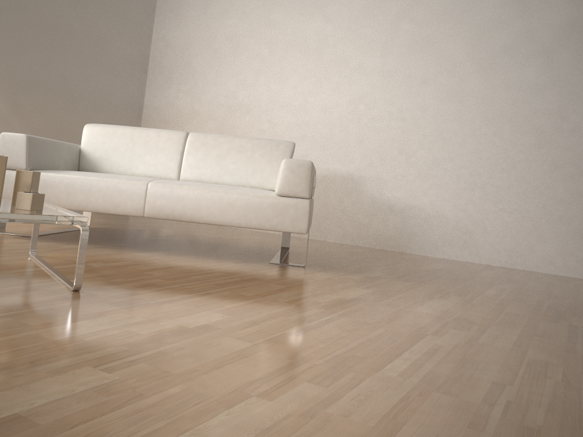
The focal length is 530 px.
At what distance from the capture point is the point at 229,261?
9.58 feet

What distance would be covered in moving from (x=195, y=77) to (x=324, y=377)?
467 centimetres

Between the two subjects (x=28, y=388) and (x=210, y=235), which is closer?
(x=28, y=388)

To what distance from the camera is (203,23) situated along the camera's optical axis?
538 cm

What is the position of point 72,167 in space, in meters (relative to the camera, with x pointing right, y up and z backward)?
(-1.43, 0.33, -3.43)

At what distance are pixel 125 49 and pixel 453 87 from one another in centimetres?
340

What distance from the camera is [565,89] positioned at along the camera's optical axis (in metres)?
3.79

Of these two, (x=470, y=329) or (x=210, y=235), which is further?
(x=210, y=235)

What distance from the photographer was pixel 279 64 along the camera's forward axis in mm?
4940

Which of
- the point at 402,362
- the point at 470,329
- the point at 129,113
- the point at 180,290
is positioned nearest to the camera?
the point at 402,362

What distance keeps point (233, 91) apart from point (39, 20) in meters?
1.88

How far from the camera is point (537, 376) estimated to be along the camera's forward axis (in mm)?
1442

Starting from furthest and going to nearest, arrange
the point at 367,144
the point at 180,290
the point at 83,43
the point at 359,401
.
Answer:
1. the point at 83,43
2. the point at 367,144
3. the point at 180,290
4. the point at 359,401

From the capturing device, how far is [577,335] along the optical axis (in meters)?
1.98

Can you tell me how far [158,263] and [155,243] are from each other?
2.66ft

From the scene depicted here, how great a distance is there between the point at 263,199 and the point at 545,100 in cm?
240

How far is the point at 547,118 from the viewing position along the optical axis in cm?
386

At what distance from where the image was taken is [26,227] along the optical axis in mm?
3526

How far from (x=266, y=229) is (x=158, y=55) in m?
3.64

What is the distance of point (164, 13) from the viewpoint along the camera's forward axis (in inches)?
222

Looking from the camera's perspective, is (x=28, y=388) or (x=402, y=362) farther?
(x=402, y=362)

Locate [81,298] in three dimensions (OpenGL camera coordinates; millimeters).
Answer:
(-679, -252, -1767)

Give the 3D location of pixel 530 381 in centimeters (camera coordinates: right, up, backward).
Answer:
(59, -39, -140)
